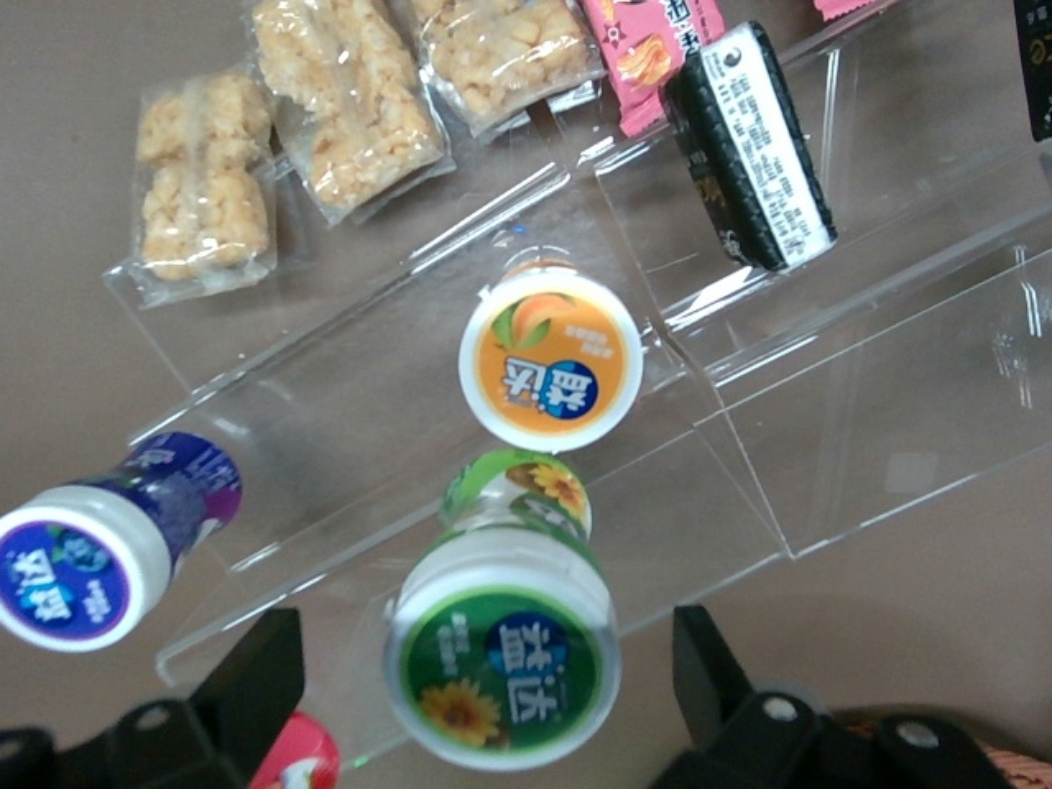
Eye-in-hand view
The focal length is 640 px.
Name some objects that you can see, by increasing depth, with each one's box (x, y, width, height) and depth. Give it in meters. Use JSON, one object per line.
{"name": "black snack package", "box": [661, 21, 176, 250], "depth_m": 0.194}
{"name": "purple lid bottle", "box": [0, 432, 242, 221], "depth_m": 0.206}
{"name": "pink snack package", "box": [584, 0, 143, 136], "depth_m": 0.260}
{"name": "clear acrylic display rack", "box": [107, 0, 945, 769], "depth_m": 0.354}

